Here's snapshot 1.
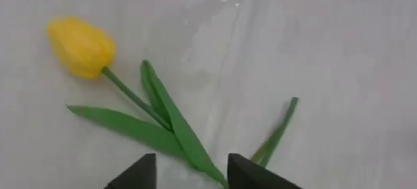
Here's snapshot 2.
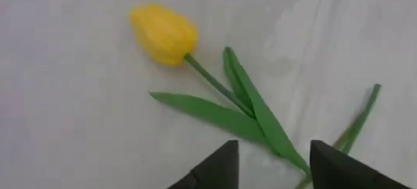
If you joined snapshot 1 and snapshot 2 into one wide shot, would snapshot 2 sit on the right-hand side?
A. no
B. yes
A
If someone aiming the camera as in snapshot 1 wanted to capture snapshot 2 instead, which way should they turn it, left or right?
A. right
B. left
B
